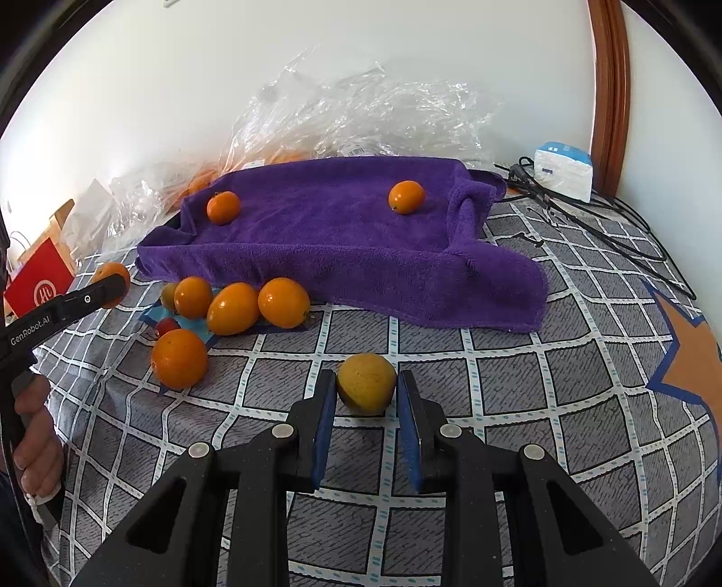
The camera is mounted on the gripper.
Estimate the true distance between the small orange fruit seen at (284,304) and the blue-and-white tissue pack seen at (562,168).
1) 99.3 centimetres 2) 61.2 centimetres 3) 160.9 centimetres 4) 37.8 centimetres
4)
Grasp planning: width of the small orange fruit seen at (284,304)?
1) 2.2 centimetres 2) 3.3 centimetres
2)
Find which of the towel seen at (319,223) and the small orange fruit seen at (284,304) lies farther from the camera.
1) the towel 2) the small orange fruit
1)
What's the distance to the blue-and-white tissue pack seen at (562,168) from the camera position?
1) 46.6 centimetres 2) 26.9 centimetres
2)
